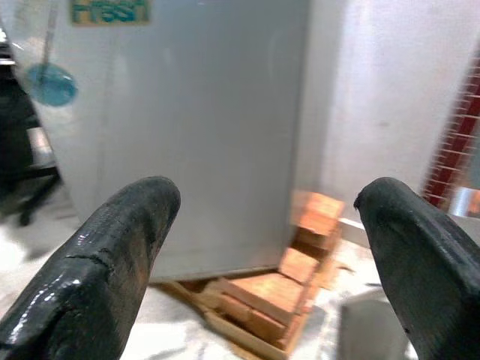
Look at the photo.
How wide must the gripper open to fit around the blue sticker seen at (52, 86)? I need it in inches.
2.8 inches

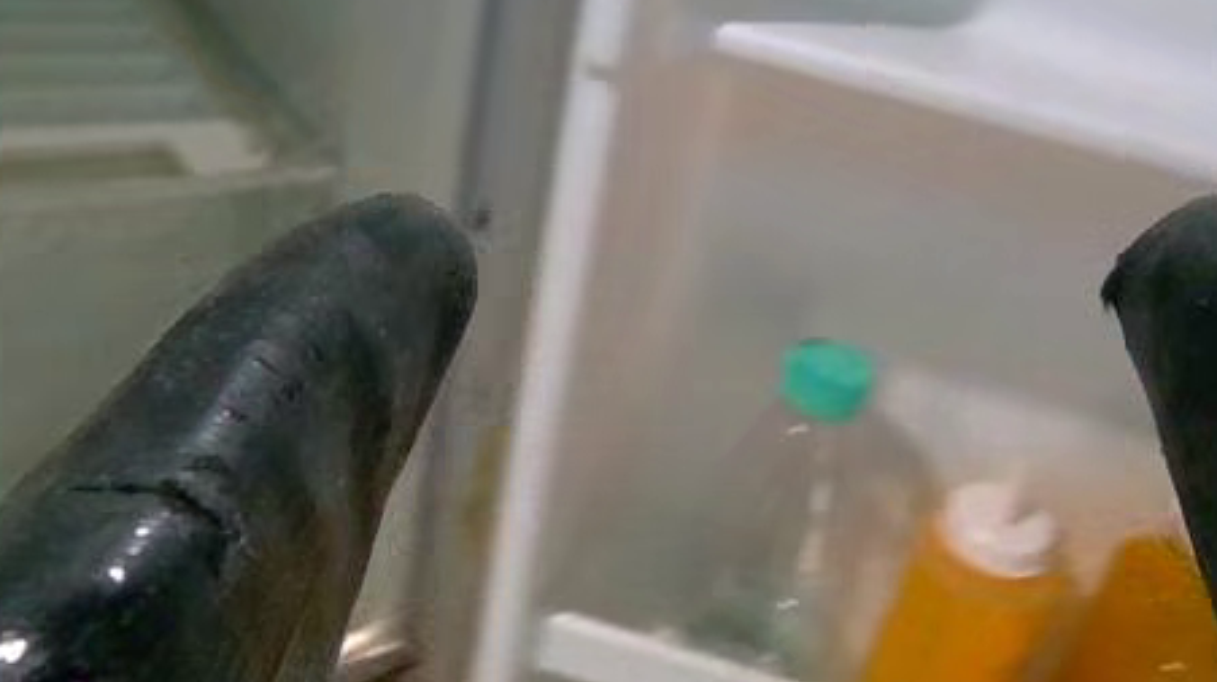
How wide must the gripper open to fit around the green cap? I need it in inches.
1.1 inches

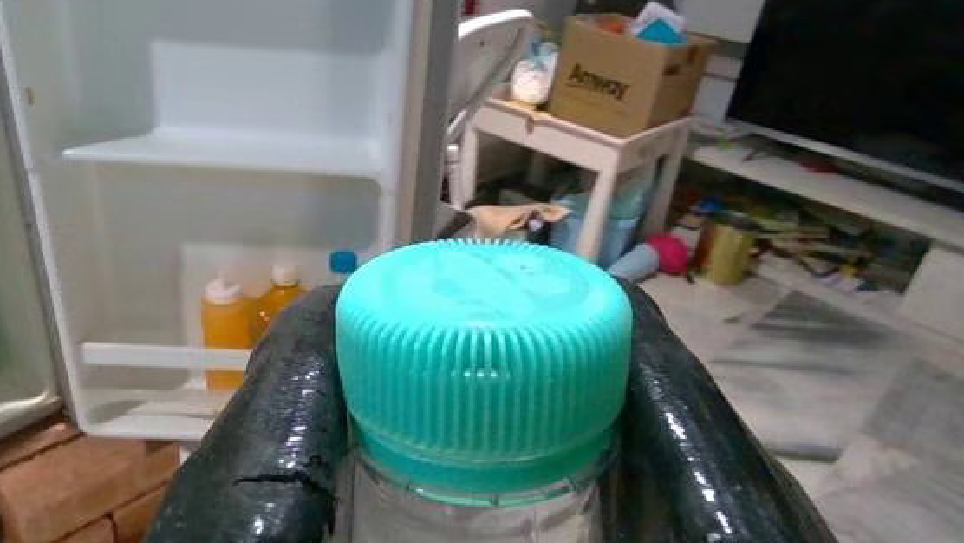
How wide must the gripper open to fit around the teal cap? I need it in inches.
1.1 inches

